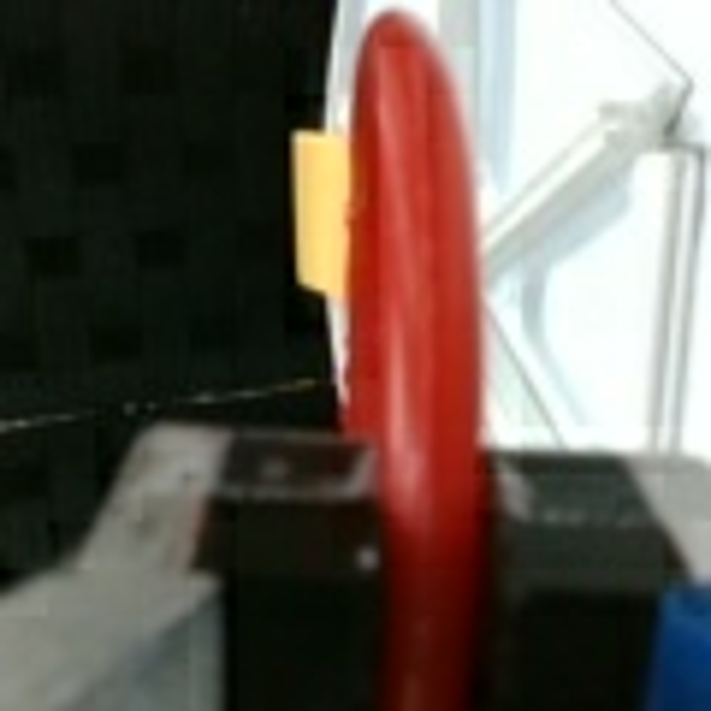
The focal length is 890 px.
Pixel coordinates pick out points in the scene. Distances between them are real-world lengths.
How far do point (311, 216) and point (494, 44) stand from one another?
5.85 inches

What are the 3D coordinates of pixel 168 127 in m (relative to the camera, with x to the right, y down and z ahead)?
(-0.147, -0.175, 0.616)

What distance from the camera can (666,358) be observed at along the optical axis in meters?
0.176

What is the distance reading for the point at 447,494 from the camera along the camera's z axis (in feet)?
0.193

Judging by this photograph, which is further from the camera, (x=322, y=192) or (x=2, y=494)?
(x=2, y=494)

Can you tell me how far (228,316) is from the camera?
0.694 metres

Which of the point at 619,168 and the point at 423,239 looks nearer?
the point at 423,239

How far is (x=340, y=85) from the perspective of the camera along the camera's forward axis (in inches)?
13.13

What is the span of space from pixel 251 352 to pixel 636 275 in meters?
0.563

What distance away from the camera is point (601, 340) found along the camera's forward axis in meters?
0.203

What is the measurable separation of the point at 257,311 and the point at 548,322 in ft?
1.631

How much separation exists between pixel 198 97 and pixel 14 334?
0.212 meters

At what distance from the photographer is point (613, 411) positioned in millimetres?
200

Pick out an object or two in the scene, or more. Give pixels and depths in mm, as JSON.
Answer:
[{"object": "red round", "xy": [411, 399], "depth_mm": 60}]

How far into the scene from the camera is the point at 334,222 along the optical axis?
0.345 m

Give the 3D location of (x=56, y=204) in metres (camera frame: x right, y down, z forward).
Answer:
(-0.222, -0.122, 0.614)

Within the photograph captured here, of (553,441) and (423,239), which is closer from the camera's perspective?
(423,239)

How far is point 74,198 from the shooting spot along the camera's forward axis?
0.616 meters
